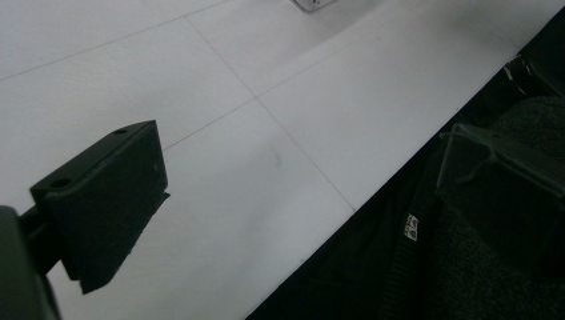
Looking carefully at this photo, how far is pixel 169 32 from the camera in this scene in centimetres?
21.9

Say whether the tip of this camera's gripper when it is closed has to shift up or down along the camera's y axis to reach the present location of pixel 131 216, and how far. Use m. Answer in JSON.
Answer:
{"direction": "down", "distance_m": 0.019}

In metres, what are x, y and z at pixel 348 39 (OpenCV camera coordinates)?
(0.060, -0.110, 0.263)

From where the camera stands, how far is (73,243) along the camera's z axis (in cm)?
5.8

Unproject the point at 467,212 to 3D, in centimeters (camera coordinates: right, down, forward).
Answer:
(5.0, 1.4, 7.8)

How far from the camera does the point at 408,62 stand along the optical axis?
0.271m

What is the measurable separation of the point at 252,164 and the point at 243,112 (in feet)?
0.132

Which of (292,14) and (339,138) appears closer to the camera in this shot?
(339,138)

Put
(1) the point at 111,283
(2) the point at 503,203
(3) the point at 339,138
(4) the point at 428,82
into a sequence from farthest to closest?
1. (4) the point at 428,82
2. (3) the point at 339,138
3. (1) the point at 111,283
4. (2) the point at 503,203

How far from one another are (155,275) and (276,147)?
106 millimetres

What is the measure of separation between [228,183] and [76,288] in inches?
3.64

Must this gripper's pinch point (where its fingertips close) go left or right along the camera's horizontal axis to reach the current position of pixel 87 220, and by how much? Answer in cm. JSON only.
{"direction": "left", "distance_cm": 4.6}

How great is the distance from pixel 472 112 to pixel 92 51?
32.9 centimetres

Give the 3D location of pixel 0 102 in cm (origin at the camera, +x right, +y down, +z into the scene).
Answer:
(-16.5, -3.4, 16.9)

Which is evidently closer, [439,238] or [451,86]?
[439,238]

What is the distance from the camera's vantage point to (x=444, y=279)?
0.214 meters

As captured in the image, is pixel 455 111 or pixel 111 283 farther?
pixel 455 111

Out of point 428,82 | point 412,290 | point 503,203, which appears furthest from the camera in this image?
point 428,82

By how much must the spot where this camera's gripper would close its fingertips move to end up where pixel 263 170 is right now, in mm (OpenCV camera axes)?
(-18, 11, 83)

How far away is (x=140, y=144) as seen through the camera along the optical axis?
7.9 cm

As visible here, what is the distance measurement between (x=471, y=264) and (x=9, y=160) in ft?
0.962

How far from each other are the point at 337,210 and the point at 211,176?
0.085 m

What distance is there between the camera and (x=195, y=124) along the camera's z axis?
0.633ft

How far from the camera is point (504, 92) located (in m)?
0.320

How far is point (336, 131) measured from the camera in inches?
8.60

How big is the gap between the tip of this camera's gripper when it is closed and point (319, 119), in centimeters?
11.7

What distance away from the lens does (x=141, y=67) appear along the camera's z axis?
20.1 cm
